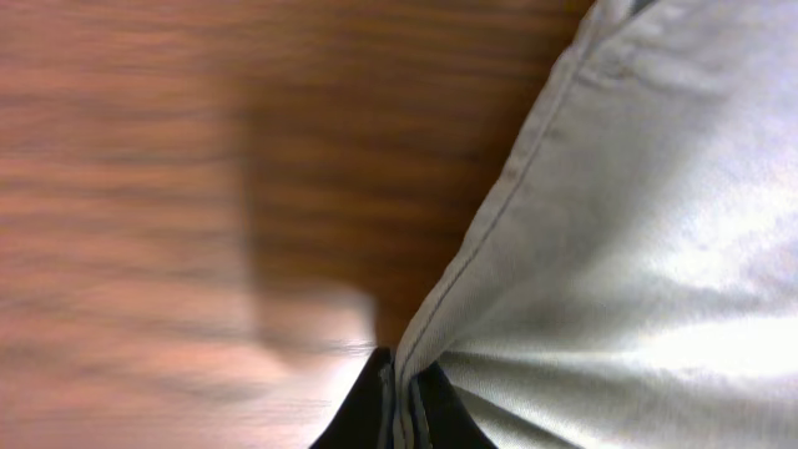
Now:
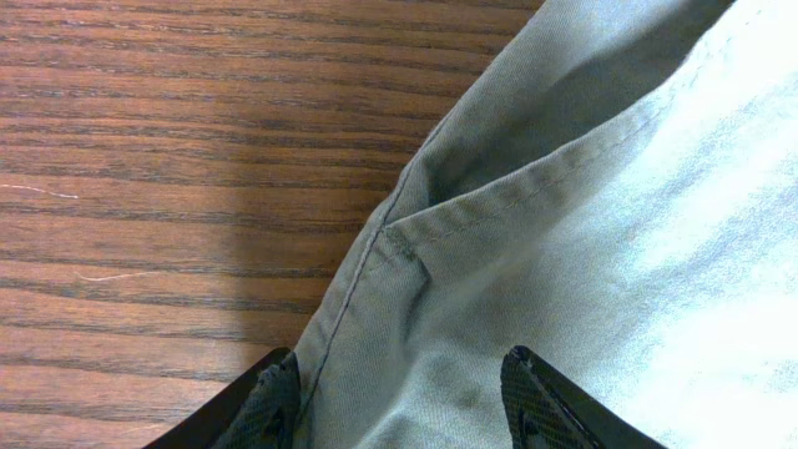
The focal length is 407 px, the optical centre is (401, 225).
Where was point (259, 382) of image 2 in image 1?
on the gripper
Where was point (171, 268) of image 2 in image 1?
out of view
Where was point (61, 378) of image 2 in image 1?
out of view
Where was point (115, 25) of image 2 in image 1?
out of view
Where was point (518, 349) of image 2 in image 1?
on the gripper
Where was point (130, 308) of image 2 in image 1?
out of view
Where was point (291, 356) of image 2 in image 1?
on the gripper
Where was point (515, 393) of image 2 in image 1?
on the gripper
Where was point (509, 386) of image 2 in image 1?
on the gripper
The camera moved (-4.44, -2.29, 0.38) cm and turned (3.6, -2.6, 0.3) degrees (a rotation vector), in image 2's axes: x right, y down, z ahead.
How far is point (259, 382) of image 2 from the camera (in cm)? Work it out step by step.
Same point in image 1: it moves with the camera, so can't triangulate
Depth by eye: about 7.3 cm
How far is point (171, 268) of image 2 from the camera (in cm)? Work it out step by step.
Same point in image 1: out of view, so can't triangulate
Depth by eye: about 10.5 cm
